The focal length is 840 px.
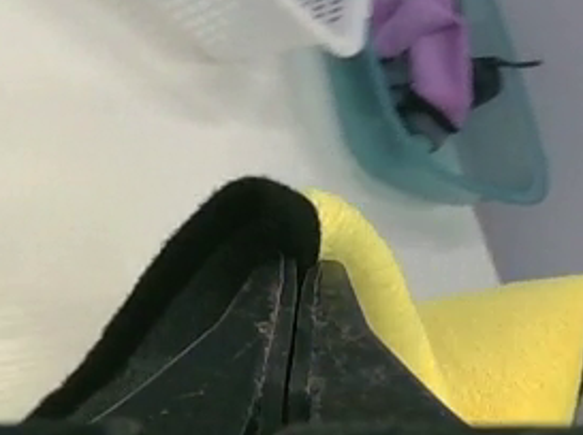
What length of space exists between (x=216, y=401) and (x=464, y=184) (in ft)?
2.080

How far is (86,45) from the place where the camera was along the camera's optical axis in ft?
1.680

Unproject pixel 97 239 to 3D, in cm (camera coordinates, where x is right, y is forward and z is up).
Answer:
(-10.6, 46.5, -1.2)

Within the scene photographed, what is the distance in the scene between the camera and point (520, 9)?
883 millimetres

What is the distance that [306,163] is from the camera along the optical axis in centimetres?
64.9

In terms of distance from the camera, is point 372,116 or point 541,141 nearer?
point 372,116

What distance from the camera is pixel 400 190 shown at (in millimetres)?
739

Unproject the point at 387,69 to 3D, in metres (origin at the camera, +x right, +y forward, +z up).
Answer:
(0.086, 0.738, 0.133)

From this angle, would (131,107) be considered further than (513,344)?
Yes

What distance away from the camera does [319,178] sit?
655 millimetres

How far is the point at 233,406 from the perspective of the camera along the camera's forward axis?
0.082 m

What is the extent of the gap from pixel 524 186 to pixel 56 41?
44.9cm

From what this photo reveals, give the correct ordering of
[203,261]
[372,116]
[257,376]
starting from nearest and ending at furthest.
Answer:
[257,376] → [203,261] → [372,116]

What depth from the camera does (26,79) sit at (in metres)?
0.466

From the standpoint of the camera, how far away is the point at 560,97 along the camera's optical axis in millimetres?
861

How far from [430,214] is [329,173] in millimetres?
151

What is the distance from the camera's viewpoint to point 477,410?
0.896 feet

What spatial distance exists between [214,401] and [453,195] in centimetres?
65.4

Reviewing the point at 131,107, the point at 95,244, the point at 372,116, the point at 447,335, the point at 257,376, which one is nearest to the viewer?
the point at 257,376

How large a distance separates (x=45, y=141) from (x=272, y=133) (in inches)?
8.18

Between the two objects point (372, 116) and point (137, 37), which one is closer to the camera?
point (137, 37)

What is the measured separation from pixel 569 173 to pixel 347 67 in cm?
30.5

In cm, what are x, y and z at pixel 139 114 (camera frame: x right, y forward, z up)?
(-9.4, 52.5, 6.5)
